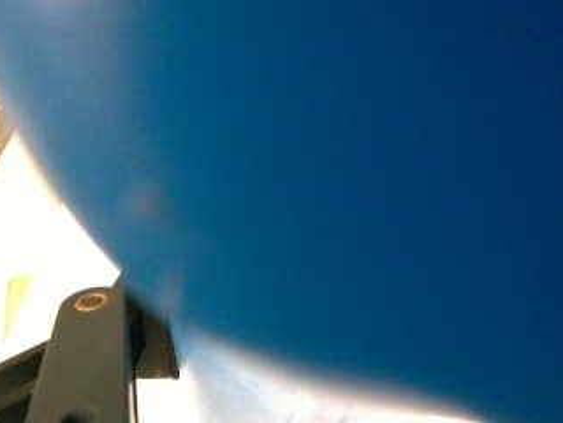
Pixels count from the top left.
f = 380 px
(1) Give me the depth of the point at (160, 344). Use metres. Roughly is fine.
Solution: 0.08 m
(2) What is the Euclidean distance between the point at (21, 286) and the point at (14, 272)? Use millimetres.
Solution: 15 mm
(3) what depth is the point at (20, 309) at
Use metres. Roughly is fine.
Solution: 0.25 m
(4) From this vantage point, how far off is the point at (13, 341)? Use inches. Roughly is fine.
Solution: 9 in
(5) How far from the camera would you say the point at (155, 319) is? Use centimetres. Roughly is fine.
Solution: 8 cm
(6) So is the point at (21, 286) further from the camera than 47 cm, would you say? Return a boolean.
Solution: false
